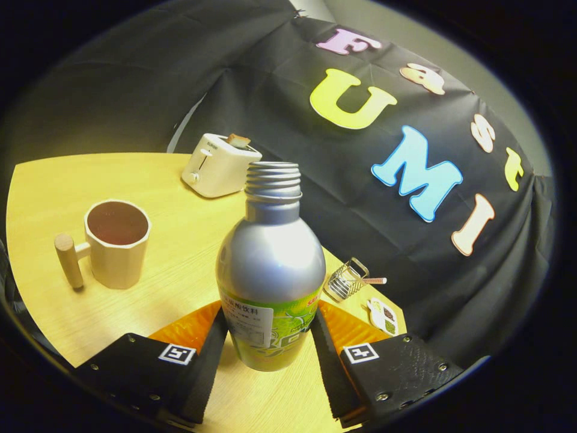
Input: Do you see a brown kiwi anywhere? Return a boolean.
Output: false
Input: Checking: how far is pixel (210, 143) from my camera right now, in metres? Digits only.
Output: 0.454
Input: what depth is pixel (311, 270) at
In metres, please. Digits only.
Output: 0.093
